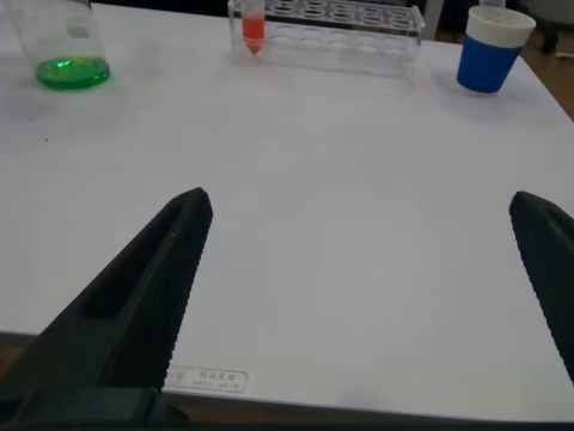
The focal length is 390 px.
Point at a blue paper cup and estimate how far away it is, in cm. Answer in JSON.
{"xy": [500, 28], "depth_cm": 43.1}
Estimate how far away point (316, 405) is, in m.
0.211
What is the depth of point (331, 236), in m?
0.303
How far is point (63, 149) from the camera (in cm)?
34.8
